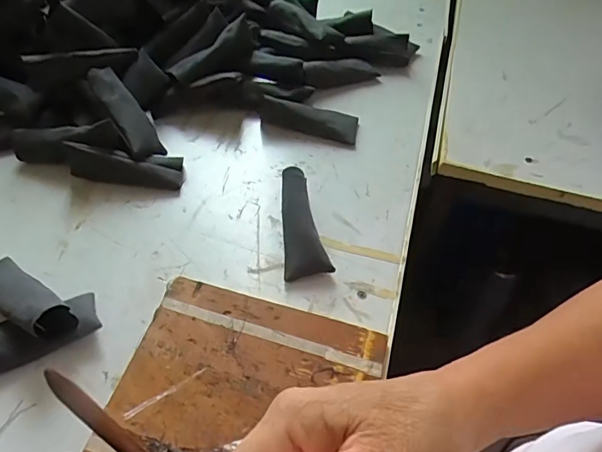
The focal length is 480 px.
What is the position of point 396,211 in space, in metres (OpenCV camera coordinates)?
(0.092, -0.014, 0.468)

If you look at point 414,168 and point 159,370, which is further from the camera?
point 414,168

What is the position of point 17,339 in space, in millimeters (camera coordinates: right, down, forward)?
(-204, 82, 348)

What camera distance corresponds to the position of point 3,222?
0.443 metres

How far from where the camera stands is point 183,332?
0.366 m

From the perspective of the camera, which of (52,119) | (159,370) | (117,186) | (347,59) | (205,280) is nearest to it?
(159,370)

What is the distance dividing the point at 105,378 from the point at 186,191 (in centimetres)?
18.7

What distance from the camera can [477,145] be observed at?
53.2 centimetres

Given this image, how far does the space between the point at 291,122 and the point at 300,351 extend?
255mm

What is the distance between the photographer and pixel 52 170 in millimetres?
470

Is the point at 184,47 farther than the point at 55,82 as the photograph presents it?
Yes

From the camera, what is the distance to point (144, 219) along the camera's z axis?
443mm

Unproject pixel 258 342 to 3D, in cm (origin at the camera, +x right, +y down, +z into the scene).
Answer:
(-3.2, 8.8, 36.5)

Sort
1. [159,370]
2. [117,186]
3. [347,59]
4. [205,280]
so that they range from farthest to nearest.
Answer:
1. [347,59]
2. [117,186]
3. [205,280]
4. [159,370]

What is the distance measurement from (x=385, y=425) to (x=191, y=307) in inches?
8.93

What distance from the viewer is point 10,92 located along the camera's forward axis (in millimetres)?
480

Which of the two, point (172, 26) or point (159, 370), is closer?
point (159, 370)

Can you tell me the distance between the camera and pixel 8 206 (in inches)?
17.86

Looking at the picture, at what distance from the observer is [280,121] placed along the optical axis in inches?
20.36

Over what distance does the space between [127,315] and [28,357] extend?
0.239ft

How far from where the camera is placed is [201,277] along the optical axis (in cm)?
41.3

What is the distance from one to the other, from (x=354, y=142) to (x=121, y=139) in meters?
0.235

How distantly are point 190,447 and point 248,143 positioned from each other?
0.304m
